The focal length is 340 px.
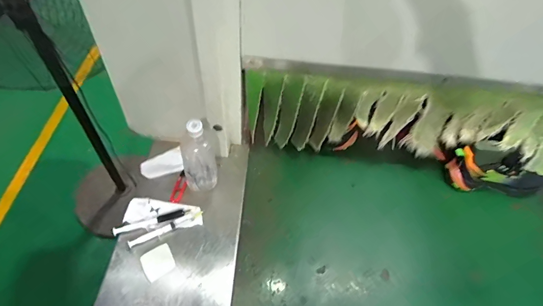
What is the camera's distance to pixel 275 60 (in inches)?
24.79

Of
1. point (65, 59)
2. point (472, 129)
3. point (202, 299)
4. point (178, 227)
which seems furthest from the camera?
point (65, 59)

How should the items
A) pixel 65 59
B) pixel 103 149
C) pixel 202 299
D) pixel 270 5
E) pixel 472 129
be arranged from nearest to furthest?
pixel 270 5
pixel 202 299
pixel 472 129
pixel 65 59
pixel 103 149

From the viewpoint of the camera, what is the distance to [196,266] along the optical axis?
0.643 m

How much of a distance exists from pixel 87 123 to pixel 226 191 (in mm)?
681

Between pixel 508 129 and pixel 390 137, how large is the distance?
0.258m

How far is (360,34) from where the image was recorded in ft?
1.851

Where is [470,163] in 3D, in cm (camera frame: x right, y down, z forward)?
(45.4, 2.3, 76.6)

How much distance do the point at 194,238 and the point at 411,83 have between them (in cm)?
52.6

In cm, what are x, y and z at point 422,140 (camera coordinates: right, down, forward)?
(35.6, -3.0, 79.2)

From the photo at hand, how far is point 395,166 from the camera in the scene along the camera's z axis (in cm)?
84.2

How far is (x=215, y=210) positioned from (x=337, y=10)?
454mm

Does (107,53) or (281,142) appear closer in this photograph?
(107,53)

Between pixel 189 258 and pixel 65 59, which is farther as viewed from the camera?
pixel 65 59

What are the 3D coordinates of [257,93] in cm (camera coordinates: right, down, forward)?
(-3.0, -12.6, 71.4)

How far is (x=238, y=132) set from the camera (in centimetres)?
79.9

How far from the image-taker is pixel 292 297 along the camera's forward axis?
65.1cm

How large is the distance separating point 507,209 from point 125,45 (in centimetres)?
90.2

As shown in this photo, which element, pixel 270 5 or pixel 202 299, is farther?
pixel 202 299

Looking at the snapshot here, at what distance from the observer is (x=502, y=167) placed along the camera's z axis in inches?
29.94

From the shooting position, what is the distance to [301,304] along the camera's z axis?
0.646m

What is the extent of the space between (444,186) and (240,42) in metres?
0.594

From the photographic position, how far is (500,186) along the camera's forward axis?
0.806 metres
